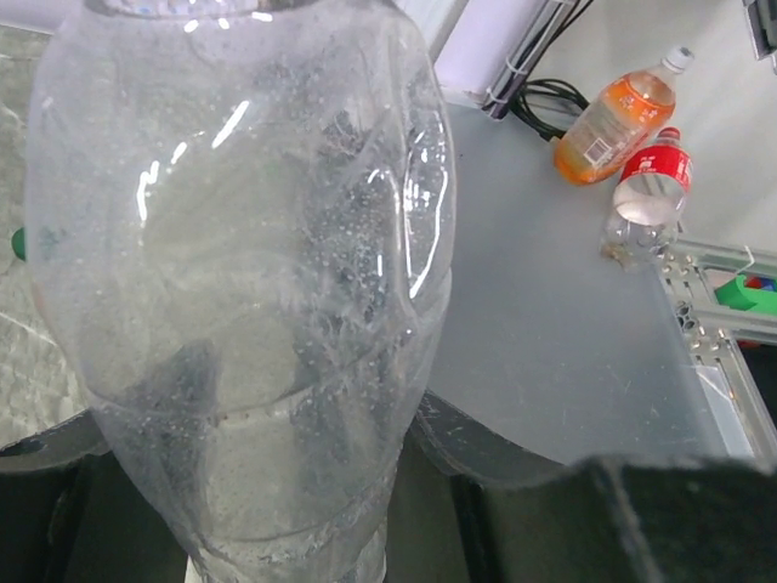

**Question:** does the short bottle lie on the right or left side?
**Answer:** Right.

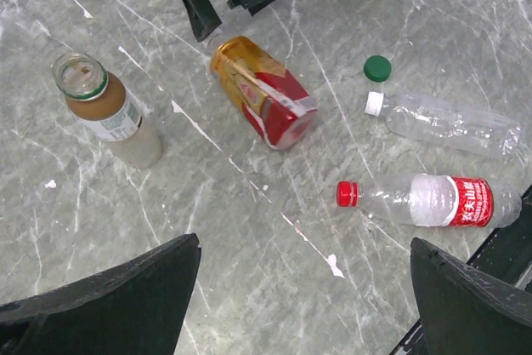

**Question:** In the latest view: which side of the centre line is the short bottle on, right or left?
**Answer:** Right.

